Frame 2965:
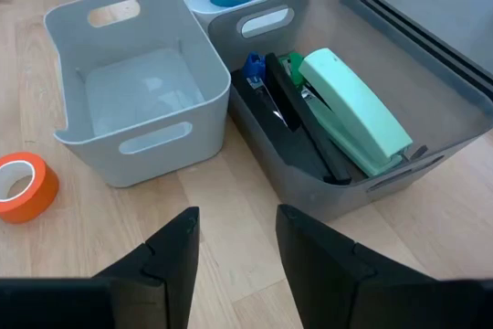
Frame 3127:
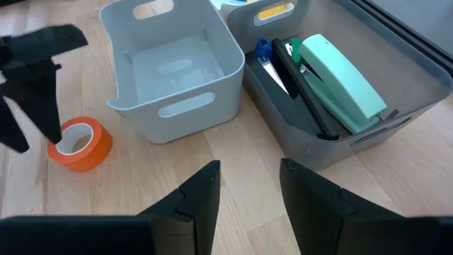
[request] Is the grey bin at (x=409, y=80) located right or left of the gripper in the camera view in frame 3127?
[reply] right
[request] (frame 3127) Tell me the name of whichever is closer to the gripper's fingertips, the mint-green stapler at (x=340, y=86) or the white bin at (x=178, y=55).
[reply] the mint-green stapler
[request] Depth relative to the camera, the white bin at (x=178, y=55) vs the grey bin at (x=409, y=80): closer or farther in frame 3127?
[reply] farther
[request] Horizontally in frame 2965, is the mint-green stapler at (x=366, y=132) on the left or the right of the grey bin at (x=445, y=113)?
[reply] left
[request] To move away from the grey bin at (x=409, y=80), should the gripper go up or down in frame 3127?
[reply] down
